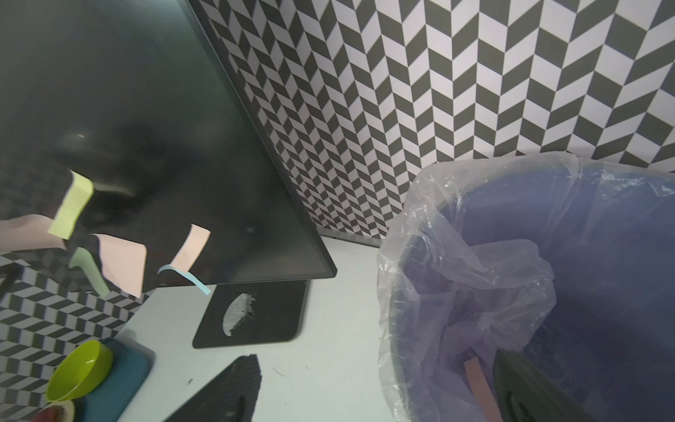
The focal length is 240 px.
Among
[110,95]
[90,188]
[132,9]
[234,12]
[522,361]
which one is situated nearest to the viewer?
[522,361]

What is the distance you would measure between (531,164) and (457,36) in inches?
5.59

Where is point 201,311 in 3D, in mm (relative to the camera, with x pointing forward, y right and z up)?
(598, -319, -224)

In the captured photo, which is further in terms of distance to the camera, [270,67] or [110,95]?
[270,67]

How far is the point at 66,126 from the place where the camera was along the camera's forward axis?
0.800 ft

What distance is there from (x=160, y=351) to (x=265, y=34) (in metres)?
0.633

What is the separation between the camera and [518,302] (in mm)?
214

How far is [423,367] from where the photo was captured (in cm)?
15.7

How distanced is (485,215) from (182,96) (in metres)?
0.268

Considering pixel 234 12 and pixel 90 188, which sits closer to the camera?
pixel 90 188

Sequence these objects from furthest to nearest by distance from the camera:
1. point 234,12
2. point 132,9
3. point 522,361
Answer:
point 234,12 → point 132,9 → point 522,361

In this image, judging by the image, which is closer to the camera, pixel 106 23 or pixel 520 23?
pixel 106 23

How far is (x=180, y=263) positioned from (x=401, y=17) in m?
0.363

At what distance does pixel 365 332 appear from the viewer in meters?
0.431

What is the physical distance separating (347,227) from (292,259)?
330 mm

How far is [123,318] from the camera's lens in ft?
2.276

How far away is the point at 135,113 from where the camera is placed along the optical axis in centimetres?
21.4

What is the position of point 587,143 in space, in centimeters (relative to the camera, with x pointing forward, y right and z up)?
(25.3, 27.8, 7.1)

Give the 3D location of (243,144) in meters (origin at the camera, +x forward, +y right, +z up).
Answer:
(0.206, -0.074, 0.049)

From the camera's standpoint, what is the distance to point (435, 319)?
0.189 meters

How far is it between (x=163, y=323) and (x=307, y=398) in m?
0.430

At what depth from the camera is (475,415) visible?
0.132m

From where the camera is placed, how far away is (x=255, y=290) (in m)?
0.570
